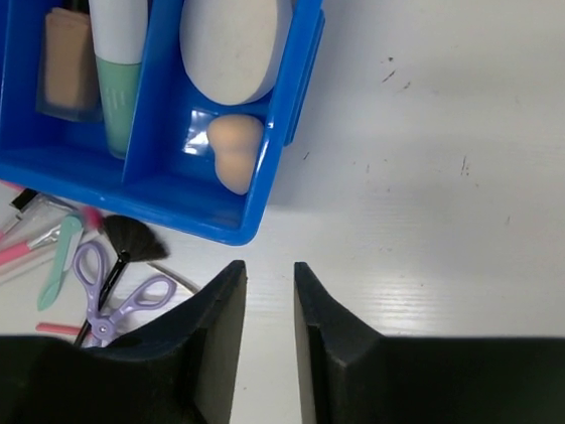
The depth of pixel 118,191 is 9.1 inches.
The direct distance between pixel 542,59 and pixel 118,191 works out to 11.6 inches.
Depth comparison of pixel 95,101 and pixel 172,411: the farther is pixel 95,101.
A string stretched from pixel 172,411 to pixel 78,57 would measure 10.4 inches.
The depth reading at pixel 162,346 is 2.8 inches.
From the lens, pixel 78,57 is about 10.1 inches away.
